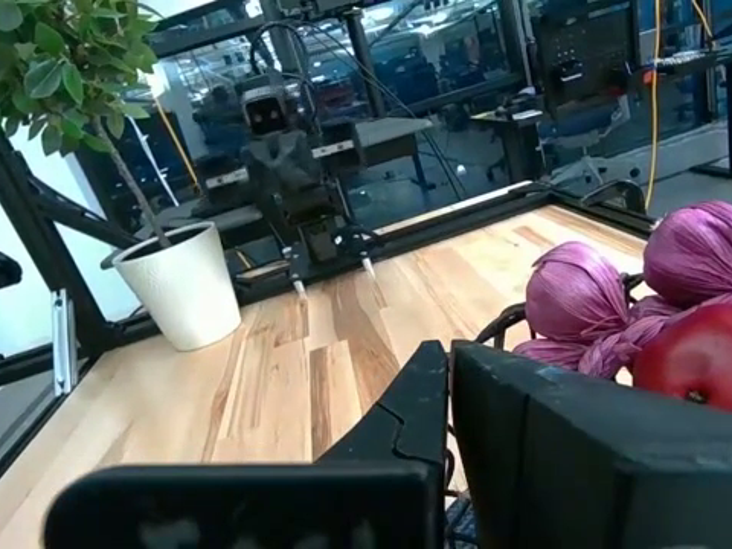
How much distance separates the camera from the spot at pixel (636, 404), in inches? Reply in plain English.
The spot at pixel (636, 404) sits 2.2 inches from the camera.
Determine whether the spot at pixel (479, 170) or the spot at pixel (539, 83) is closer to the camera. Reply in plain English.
The spot at pixel (479, 170) and the spot at pixel (539, 83) differ in depth, and the closer of them is the spot at pixel (539, 83).
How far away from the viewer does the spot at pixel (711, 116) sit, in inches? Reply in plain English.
Measured from the camera, the spot at pixel (711, 116) is 149.8 inches away.
